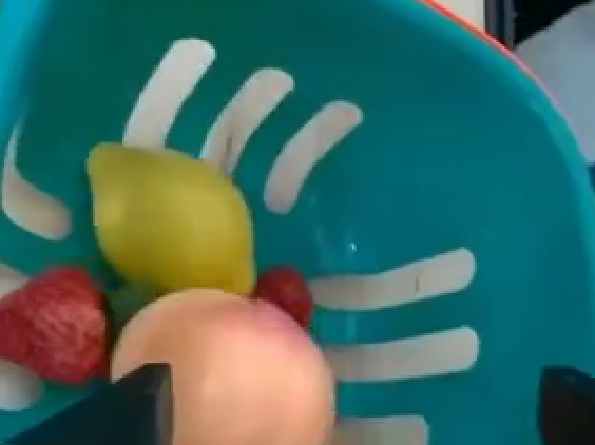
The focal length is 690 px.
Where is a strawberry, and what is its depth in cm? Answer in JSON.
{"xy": [47, 321], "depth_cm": 18.2}
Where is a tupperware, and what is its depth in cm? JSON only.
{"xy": [503, 203], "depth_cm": 21.5}
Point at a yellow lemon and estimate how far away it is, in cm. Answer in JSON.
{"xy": [169, 216], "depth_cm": 19.1}
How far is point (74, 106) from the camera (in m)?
0.203
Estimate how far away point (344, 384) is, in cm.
25.3
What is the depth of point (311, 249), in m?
0.258
